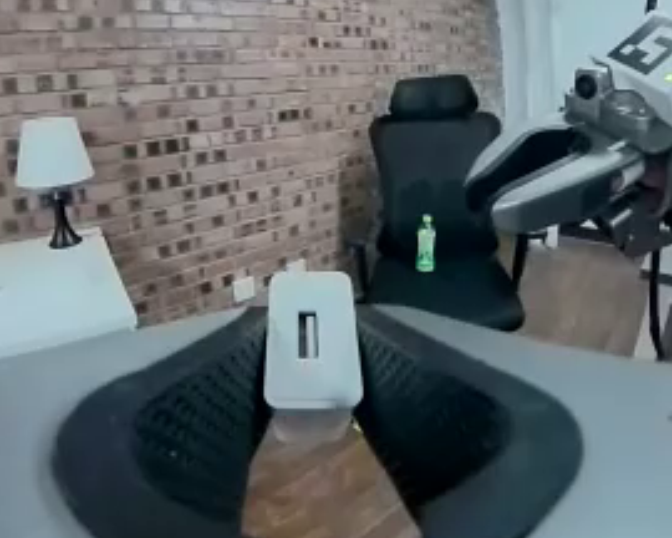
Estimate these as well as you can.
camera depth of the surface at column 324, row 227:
65.1 in
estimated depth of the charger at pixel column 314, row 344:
4.1 in
